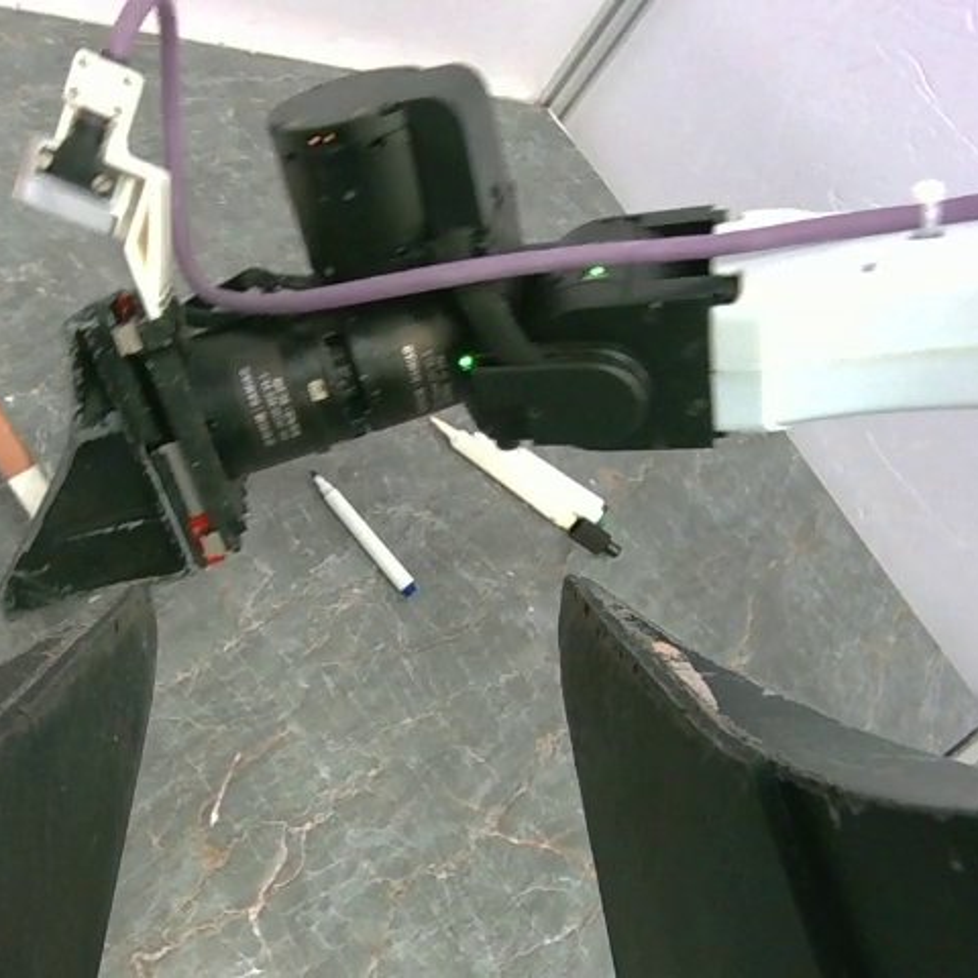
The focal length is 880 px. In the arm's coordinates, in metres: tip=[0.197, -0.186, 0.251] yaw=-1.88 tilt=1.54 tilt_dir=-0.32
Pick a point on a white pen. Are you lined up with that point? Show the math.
White pen: pixel (363, 534)
Going straight down, the gripper lands at: (65, 907)
Error right in the picture ≈ 0.119 m
Error up in the picture ≈ 0.197 m
Picture right, in the arm's axes = (cos(yaw), sin(yaw)) = (cos(-1.88), sin(-1.88)) = (-0.304, -0.953)
Picture up, in the arm's axes = (-sin(yaw), cos(yaw)) = (0.953, -0.304)
Move = error right * picture right + error up * picture up = 0.119 * (-0.304, -0.953) + 0.197 * (0.953, -0.304) = (0.152, -0.173) m
New position = tip + move = (0.197, -0.186) + (0.152, -0.173) = (0.349, -0.359) m
Distance to move = sqrt(0.152^2 + (-0.173)^2) = 0.230 m
Lined up (within 0.02 m)? 0.230 >= 0.02, so no
